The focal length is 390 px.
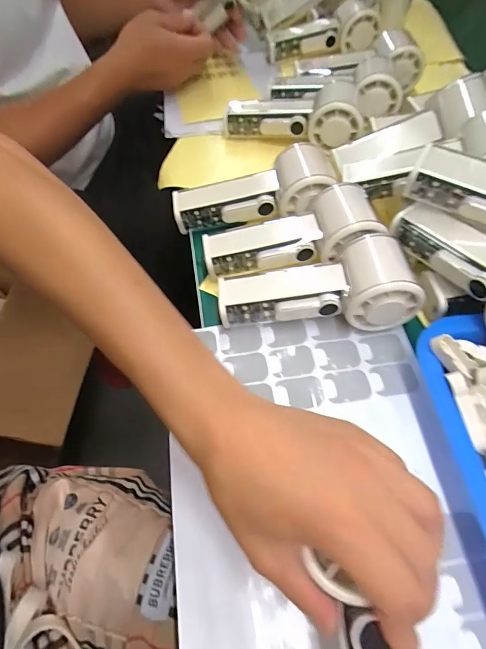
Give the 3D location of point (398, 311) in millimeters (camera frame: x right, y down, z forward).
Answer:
(118, -10, 292)

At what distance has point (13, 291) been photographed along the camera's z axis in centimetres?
95.4

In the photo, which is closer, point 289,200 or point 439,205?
point 439,205

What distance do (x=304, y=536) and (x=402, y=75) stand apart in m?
0.518

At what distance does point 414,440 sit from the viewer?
0.273m

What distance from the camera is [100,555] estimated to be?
320 mm

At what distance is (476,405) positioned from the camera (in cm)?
24.5

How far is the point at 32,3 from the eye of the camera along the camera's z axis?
0.544 m

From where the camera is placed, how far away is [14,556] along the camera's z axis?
0.318m

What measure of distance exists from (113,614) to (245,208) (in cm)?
35.4

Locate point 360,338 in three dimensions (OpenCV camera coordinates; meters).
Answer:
(0.096, 0.011, 0.313)

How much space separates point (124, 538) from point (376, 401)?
0.785ft

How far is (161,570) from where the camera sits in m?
0.299

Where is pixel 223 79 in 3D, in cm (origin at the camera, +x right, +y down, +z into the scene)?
(-2.7, -33.6, 53.1)

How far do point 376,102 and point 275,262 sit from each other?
0.254 m

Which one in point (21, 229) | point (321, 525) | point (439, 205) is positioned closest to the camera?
point (321, 525)

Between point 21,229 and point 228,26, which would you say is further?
point 228,26

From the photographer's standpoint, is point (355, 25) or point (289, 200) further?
point (355, 25)

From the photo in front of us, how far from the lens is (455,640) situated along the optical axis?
212 mm

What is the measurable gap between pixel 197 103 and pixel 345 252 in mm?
357

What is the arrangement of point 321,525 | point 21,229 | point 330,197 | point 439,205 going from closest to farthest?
point 321,525
point 21,229
point 439,205
point 330,197

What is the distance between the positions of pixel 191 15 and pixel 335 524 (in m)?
0.564

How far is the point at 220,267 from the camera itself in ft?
1.105
